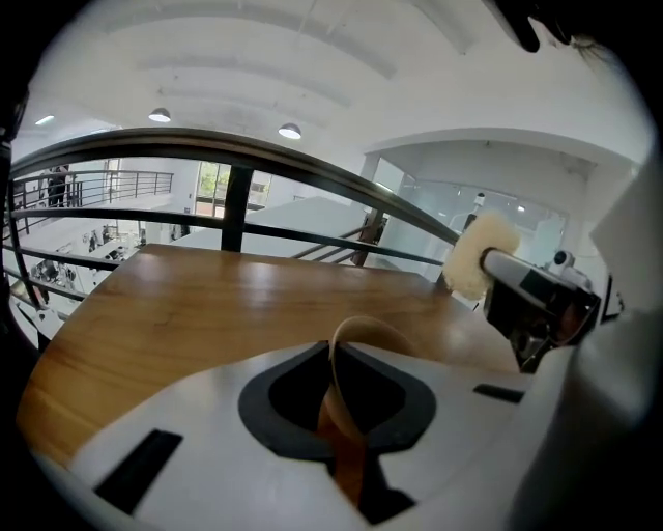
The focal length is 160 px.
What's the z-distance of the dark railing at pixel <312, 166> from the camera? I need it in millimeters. 395 millimeters
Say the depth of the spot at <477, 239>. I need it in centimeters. 12.0 centimeters
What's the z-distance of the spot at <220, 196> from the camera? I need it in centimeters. 640.1 centimeters
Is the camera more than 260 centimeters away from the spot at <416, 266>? yep
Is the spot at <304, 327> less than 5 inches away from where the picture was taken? nope
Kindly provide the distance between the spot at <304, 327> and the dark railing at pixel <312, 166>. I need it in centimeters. 40.7 centimeters
